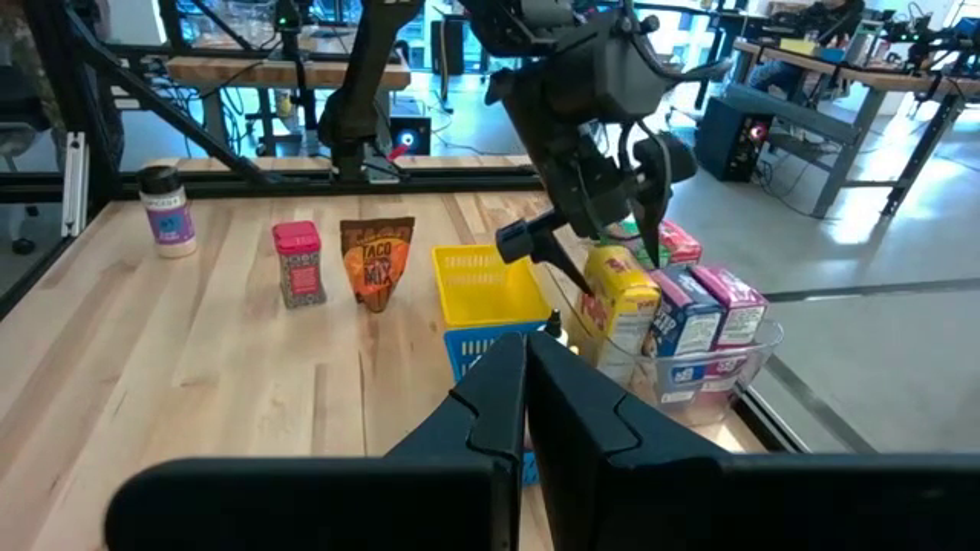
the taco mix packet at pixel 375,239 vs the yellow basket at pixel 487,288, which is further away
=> the yellow basket
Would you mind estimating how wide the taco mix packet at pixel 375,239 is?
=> about 0.068 m
